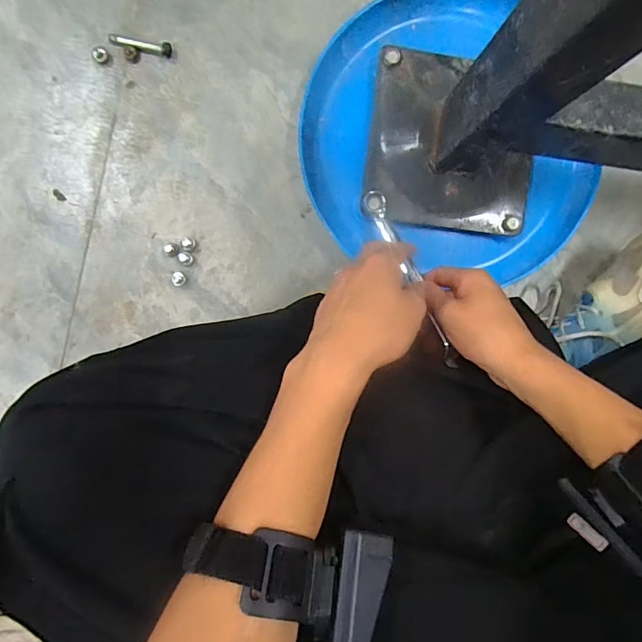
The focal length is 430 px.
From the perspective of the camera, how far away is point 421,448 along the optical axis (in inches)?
13.15

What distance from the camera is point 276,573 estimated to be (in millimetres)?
200

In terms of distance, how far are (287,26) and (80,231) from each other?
29.1cm

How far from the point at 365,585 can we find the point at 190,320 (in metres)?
0.301

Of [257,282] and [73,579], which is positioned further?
[257,282]

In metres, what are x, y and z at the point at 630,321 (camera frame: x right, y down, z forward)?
(0.272, 0.001, 0.379)

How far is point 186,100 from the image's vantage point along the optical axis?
1.412ft

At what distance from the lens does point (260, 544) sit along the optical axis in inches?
8.10

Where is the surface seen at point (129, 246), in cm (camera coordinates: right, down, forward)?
(-19.4, -7.6, 43.5)

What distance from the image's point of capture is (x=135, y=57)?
42.6 cm

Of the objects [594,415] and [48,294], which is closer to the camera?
[594,415]

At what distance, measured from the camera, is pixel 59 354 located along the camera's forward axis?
441 millimetres

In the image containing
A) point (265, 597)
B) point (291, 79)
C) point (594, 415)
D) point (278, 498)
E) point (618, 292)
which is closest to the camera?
point (265, 597)

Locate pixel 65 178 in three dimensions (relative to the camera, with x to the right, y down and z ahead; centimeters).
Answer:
(-25.7, -14.3, 43.2)

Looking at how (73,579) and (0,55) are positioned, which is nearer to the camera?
(73,579)

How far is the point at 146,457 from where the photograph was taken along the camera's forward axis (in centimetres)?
23.8

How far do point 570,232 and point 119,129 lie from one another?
0.464 meters

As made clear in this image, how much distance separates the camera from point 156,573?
22.7 centimetres

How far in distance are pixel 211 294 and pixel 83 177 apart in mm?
173

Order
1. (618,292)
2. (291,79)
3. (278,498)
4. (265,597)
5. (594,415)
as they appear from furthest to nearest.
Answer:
(291,79)
(618,292)
(594,415)
(278,498)
(265,597)

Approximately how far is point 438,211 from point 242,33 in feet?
0.869

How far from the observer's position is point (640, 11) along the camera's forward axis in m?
0.186

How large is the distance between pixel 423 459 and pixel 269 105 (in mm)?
364
